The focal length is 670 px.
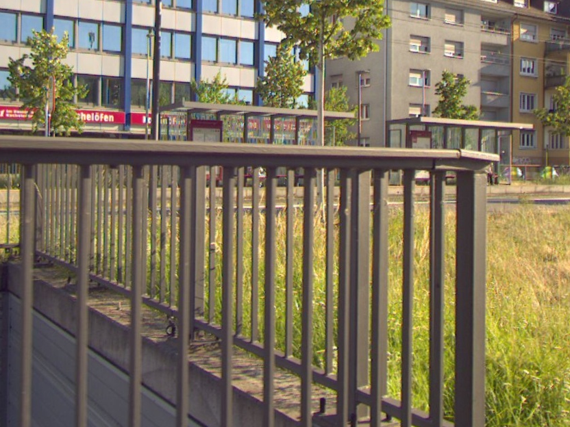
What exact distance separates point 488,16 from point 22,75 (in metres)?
53.2

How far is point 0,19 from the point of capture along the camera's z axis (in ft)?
135

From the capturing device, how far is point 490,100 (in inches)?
2511

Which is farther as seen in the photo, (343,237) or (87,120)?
(87,120)

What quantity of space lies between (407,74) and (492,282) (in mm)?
52630

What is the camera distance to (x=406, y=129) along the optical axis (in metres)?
29.8

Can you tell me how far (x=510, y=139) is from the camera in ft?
215

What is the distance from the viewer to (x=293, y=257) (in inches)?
216

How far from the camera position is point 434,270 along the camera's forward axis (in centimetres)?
766

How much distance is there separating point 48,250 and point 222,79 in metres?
35.6

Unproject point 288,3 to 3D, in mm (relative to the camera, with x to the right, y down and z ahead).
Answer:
(49, -3114, 10217)

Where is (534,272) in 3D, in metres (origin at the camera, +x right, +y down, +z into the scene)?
(2.83, 0.63, 8.19)

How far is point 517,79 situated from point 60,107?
46.4 metres

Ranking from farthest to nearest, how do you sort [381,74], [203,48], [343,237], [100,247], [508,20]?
[508,20]
[381,74]
[203,48]
[100,247]
[343,237]

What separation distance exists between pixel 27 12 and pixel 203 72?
39.7 feet

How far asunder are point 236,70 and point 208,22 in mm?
3777

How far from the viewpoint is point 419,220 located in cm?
211

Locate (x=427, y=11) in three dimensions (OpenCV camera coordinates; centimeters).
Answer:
(1212, -1658, 5793)

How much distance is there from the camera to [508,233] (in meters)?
10.8

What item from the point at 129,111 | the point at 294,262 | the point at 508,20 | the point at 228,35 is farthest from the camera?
the point at 508,20

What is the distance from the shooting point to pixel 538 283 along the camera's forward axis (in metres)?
7.59

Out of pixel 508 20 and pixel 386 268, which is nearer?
pixel 386 268

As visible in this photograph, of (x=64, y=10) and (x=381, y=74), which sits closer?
(x=64, y=10)
